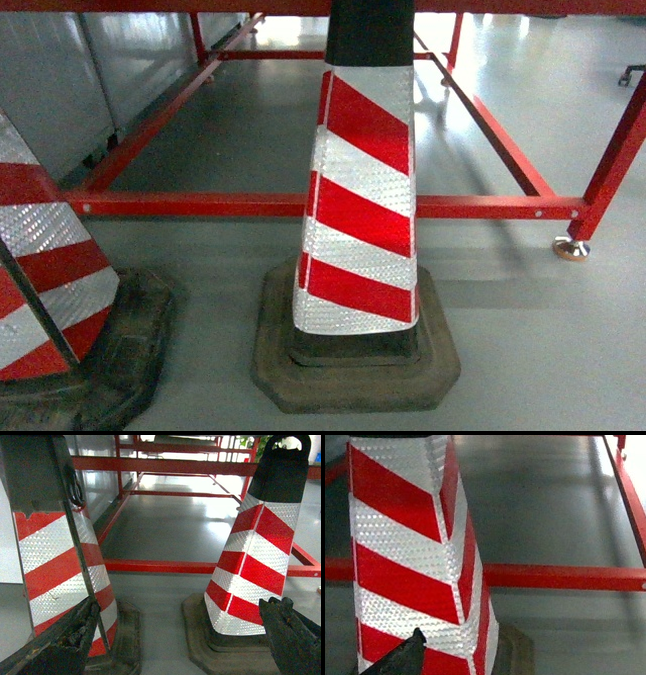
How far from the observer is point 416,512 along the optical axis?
54.1 cm

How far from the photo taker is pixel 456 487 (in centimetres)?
59.6

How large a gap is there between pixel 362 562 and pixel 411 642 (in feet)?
1.645

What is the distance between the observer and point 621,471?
1412 millimetres

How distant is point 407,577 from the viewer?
0.581 m

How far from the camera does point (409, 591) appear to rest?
0.590 metres

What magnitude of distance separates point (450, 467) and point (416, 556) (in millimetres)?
132

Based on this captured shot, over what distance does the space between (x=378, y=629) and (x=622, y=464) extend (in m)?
1.177

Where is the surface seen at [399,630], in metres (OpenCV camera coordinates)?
(-0.124, 0.112, 0.619)

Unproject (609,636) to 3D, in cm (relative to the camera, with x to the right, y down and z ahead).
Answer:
(28.8, 19.1, 90.7)

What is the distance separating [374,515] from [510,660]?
1.410ft

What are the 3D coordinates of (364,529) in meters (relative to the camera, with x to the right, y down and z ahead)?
(-0.157, -0.033, 0.560)

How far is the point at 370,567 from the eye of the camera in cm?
58.2

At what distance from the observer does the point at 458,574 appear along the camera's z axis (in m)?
0.586

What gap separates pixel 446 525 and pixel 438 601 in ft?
0.375

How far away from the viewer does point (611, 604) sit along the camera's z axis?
1.005m

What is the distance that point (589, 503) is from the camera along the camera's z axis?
1550 mm
